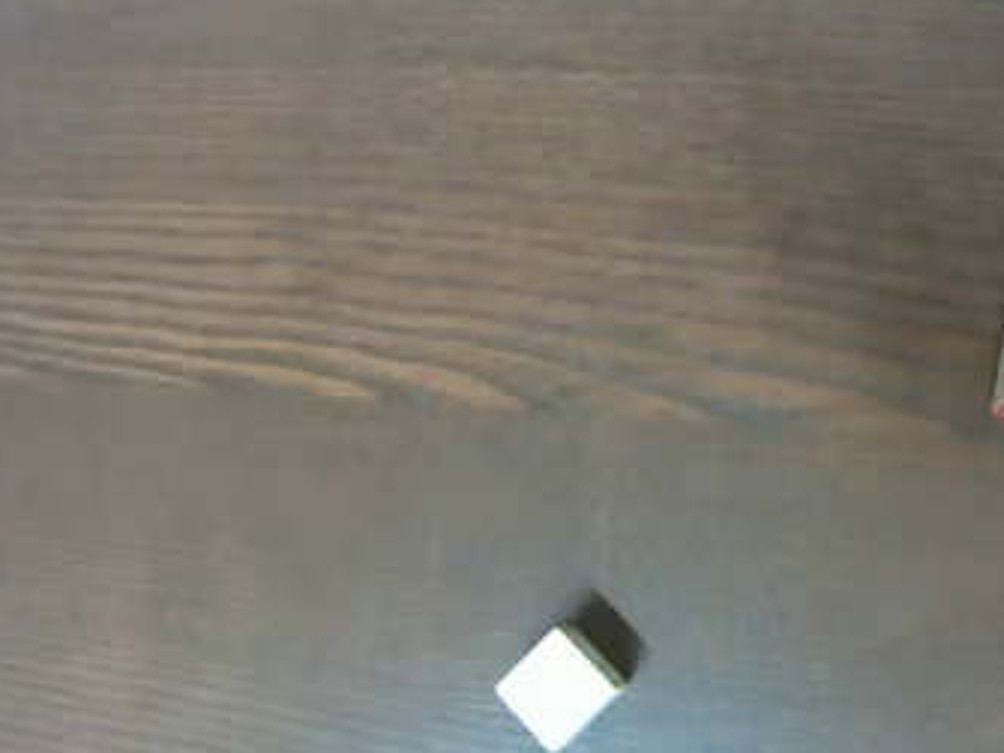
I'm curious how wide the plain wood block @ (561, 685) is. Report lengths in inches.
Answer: 1.3
